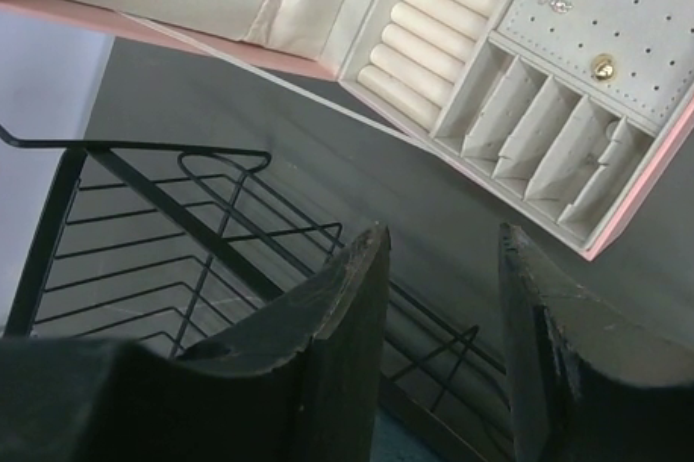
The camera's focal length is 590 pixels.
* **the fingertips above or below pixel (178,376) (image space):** Above
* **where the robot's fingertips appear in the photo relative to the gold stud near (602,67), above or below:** Below
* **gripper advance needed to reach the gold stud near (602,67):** 5.1 in
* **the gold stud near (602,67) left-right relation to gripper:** Right
